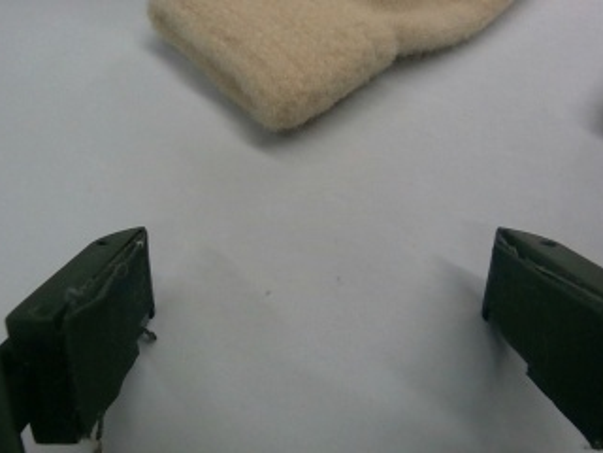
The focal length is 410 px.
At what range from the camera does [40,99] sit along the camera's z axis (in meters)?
0.13

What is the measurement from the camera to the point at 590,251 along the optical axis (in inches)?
4.49

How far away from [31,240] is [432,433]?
11.2cm

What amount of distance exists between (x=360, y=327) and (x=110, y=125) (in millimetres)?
98

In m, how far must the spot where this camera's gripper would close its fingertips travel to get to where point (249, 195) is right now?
0.03

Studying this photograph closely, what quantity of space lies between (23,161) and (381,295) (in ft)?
0.37

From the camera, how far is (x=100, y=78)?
138mm

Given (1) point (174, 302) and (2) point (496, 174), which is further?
(2) point (496, 174)

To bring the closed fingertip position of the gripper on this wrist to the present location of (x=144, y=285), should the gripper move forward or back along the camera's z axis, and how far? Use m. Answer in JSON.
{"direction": "back", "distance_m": 0.028}

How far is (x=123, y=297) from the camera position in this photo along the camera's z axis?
0.07 metres

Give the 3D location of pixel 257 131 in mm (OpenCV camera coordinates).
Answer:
(-14, -30, 129)

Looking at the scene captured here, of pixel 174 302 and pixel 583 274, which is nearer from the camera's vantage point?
pixel 583 274

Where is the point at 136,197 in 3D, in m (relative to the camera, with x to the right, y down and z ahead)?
(-0.048, -0.008, 0.116)

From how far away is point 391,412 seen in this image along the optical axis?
92 mm

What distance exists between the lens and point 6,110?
0.13 meters

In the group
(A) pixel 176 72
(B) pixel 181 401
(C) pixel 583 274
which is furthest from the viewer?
(A) pixel 176 72

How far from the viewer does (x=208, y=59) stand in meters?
0.12

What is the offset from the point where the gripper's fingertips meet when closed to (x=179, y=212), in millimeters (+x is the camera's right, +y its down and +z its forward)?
(-38, -10, 1)

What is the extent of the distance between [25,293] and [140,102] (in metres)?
0.07

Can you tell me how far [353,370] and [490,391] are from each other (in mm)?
32

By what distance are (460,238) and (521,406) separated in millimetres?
43

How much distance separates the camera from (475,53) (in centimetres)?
15.0

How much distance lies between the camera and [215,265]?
107 millimetres

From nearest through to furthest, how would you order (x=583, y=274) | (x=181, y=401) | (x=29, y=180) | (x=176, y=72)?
(x=583, y=274) < (x=181, y=401) < (x=29, y=180) < (x=176, y=72)

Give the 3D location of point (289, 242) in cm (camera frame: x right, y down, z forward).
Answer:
(-0.3, 0.4, 11.1)

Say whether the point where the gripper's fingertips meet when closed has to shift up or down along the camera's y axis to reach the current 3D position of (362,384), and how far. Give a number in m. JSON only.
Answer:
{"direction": "down", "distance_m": 0.030}

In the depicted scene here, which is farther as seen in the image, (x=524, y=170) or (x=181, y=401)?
(x=524, y=170)
